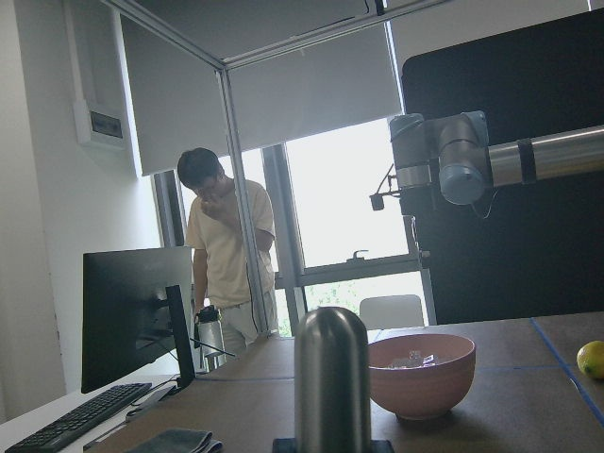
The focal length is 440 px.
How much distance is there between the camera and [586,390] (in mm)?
680

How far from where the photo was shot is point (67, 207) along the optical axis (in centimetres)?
240.3

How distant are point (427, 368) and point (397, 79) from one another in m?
2.189

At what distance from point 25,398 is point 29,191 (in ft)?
3.532

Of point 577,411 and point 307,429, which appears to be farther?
point 577,411

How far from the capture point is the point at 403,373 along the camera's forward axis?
626mm

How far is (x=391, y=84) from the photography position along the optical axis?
8.301 ft

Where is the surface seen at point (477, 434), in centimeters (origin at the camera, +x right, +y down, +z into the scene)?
(23.8, 28.0, 59.6)

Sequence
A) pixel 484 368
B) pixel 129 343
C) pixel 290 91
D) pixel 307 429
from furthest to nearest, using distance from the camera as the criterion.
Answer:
pixel 290 91 > pixel 129 343 > pixel 484 368 > pixel 307 429

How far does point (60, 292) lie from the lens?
7.433 ft

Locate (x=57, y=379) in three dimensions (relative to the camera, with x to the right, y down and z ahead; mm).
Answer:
(-1237, 761, 2207)

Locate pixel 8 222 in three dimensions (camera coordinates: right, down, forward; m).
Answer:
(-1.540, -0.036, 2.296)

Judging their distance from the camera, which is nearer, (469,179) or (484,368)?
(469,179)

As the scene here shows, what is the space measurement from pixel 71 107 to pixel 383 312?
2134mm

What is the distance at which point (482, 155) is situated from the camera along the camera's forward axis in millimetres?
782

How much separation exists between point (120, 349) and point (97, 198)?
178.2 centimetres

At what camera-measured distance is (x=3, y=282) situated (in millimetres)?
2307

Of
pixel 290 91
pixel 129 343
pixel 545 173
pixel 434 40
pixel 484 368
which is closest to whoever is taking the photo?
pixel 545 173

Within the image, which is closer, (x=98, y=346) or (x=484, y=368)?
(x=484, y=368)

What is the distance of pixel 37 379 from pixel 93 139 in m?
1.361

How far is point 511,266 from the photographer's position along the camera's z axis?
82.84 inches

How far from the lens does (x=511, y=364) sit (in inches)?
33.32

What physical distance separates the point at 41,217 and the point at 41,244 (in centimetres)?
14.0
